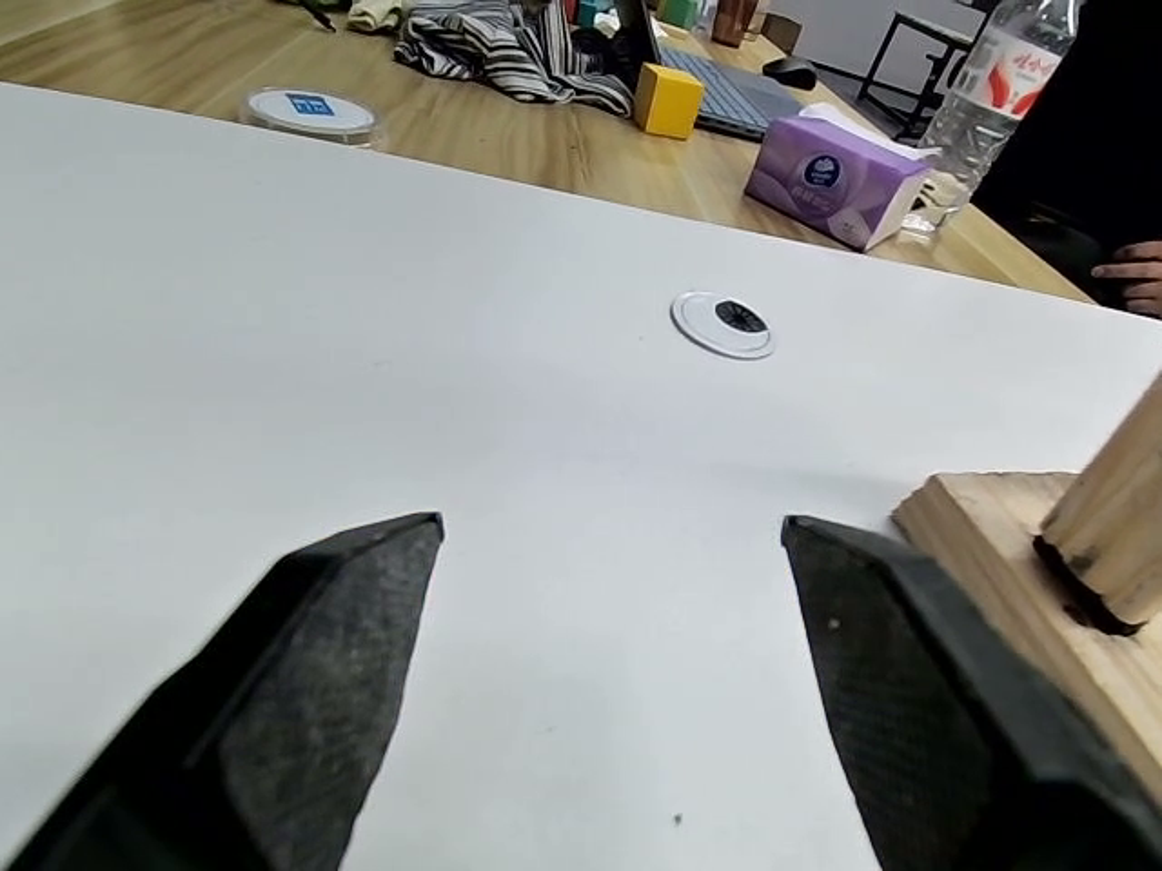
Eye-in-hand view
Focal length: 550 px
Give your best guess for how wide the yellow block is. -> ~5.9 cm.
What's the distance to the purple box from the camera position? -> ~43.1 cm.
